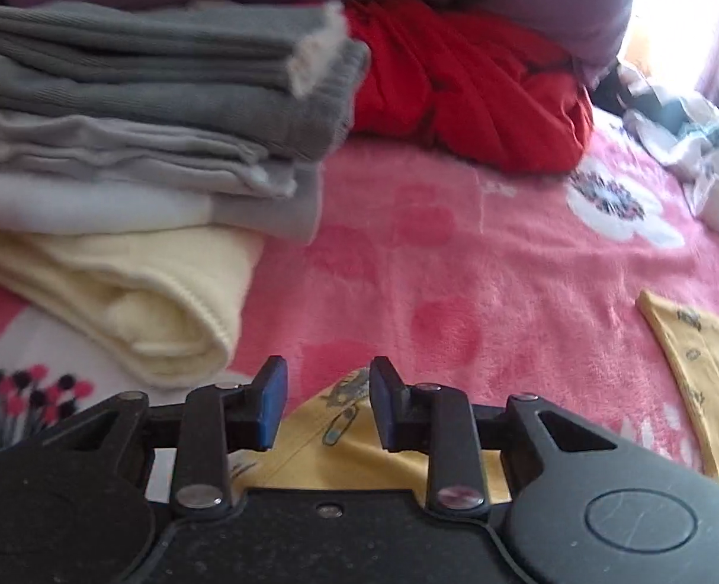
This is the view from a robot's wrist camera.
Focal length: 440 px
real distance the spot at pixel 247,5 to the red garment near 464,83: 21.2 centimetres
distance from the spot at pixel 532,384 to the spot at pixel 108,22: 28.0 centimetres
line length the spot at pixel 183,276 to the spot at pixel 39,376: 8.6 centimetres
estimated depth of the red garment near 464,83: 37.0 centimetres
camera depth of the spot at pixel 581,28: 37.4 centimetres
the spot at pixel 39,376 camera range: 15.6 centimetres
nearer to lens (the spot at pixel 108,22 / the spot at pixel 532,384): the spot at pixel 108,22
